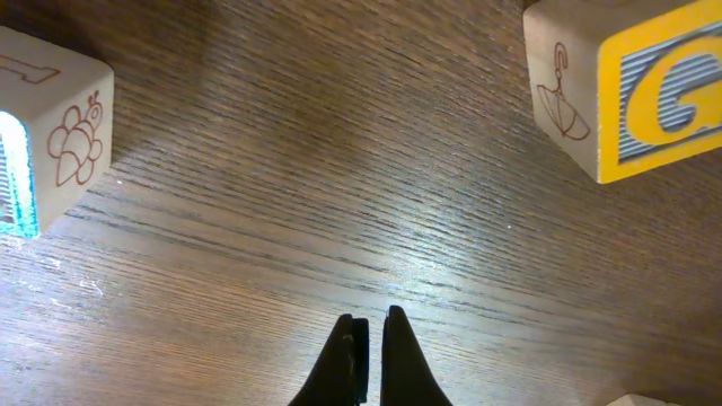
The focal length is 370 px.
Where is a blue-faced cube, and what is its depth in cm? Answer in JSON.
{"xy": [51, 134], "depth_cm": 6.8}
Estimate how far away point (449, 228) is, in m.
0.12
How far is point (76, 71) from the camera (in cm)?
7.7
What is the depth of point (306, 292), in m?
0.14
